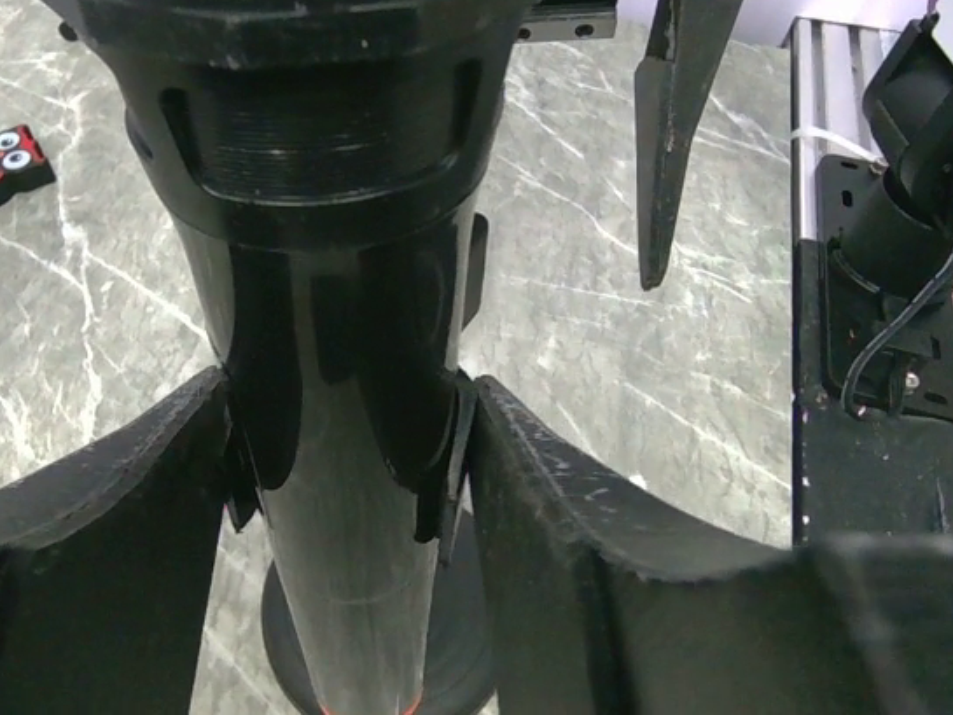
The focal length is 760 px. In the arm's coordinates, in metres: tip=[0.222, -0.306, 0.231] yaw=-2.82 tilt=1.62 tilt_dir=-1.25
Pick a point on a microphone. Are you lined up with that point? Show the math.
Microphone: pixel (345, 226)
Spot straight below the gripper: (377, 691)
Offset right in the image ≈ 0.003 m
Offset up in the image ≈ -0.026 m (as if seen from straight overhead; perspective puts the point's pixel above the landing spot)
Image right, in the arm's axes = (cos(yaw), sin(yaw)) = (cos(-2.82), sin(-2.82)) = (-0.949, -0.316)
Image up, in the arm's axes = (-sin(yaw), cos(yaw)) = (0.316, -0.949)
Move = offset right × image right + offset up × image up = 0.003 × (-0.949, -0.316) + (-0.026) × (0.316, -0.949) = (-0.011, 0.024) m
New position = tip + move = (0.222, -0.306) + (-0.011, 0.024) = (0.211, -0.282) m
Distance to move = √((-0.011)² + 0.024²) = 0.026 m
Lined up (within 0.02 m)? 0.026 ≥ 0.02, so no
